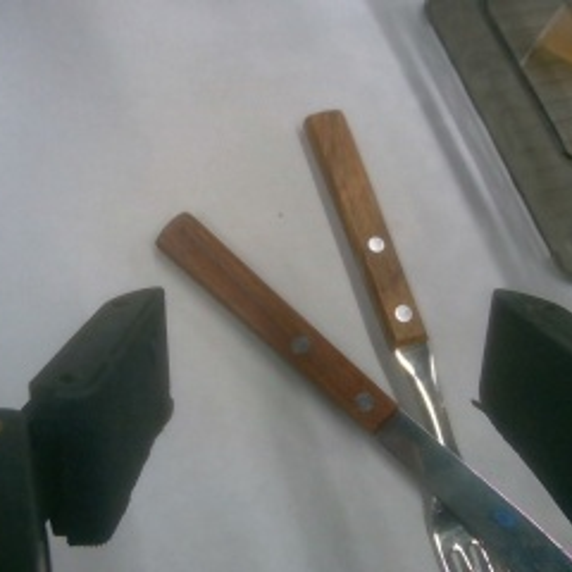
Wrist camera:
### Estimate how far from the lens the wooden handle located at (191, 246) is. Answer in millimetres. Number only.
177

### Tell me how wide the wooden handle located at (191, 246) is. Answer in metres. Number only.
0.013

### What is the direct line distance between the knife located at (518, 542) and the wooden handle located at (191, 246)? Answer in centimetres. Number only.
14.1

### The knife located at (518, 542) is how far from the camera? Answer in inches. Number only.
6.3

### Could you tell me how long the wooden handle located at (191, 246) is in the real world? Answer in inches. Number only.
3.8

